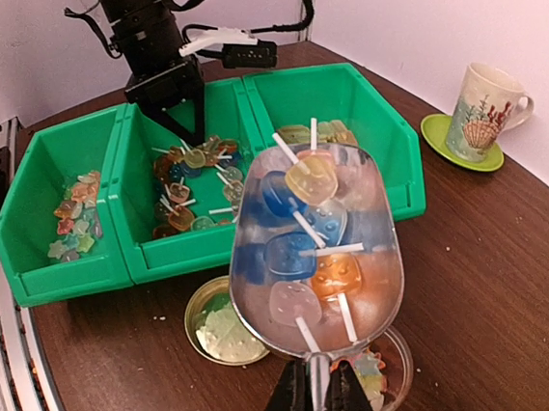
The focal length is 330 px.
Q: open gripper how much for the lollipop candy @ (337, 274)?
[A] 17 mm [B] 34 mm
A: [A] 17 mm
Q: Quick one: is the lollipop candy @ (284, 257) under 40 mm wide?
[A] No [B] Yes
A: [B] Yes
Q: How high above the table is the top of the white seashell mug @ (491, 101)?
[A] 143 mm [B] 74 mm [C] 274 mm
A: [A] 143 mm
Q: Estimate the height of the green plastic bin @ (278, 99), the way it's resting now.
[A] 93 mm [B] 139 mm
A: [B] 139 mm
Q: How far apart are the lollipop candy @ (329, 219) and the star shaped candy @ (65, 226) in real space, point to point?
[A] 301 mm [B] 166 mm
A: [A] 301 mm
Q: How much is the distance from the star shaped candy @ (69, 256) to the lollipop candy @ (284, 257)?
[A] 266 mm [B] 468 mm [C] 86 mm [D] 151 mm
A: [A] 266 mm
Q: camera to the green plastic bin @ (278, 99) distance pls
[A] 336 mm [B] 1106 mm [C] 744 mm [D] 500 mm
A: [A] 336 mm
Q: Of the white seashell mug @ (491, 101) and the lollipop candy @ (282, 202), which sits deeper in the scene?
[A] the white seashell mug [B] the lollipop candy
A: [A] the white seashell mug
